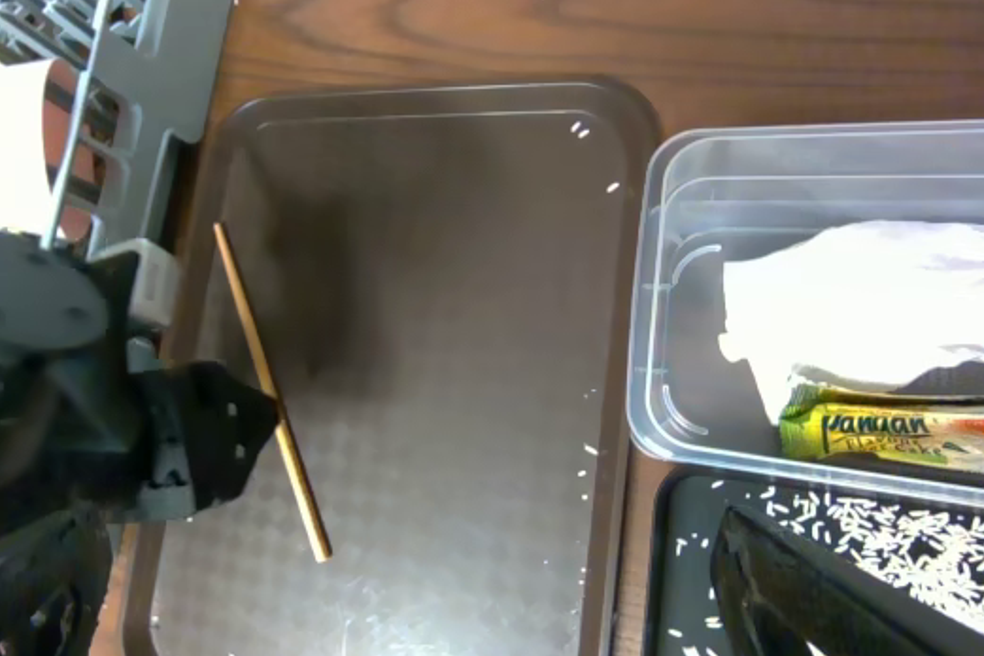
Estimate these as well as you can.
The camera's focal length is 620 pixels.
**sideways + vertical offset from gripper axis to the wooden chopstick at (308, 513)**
It's 2.3 in to the left and 7.3 in down in the gripper's frame.

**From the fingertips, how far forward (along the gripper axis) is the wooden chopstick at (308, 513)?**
The wooden chopstick at (308, 513) is 8.8 in ahead.

